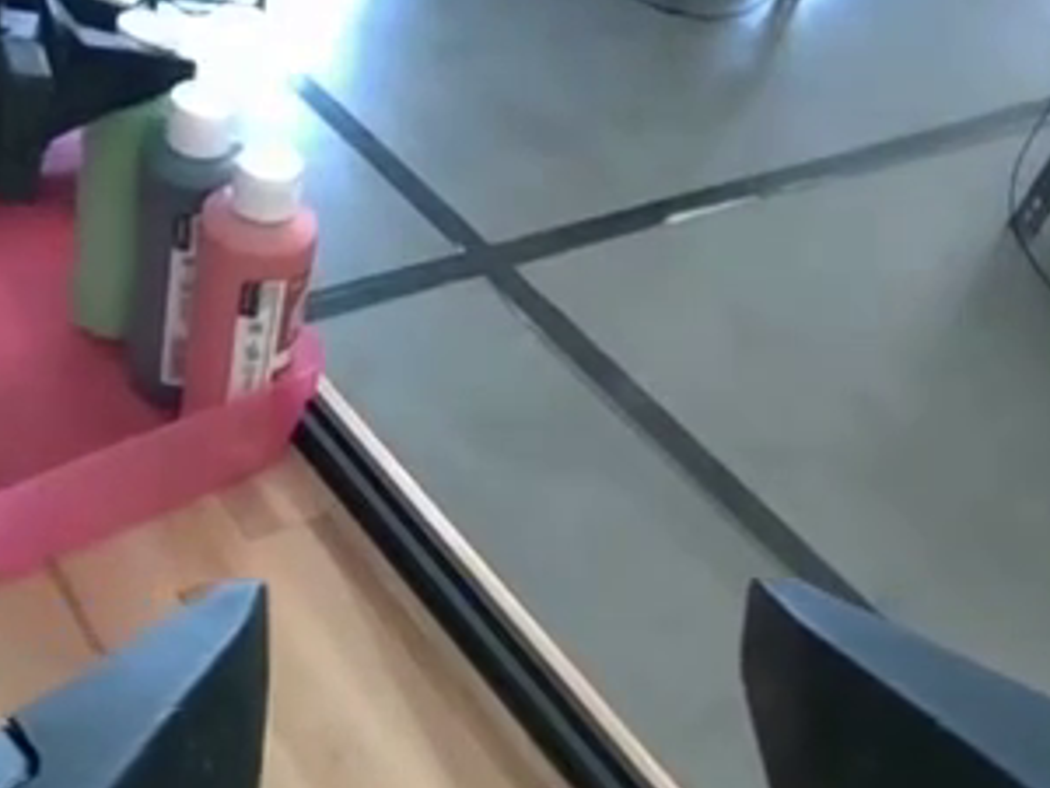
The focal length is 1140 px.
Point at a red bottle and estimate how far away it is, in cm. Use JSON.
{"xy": [257, 225], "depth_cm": 46.6}
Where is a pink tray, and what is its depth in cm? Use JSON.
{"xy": [15, 369], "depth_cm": 57.0}
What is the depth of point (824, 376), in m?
2.158
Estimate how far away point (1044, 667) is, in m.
1.751
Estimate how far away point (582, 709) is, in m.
0.485
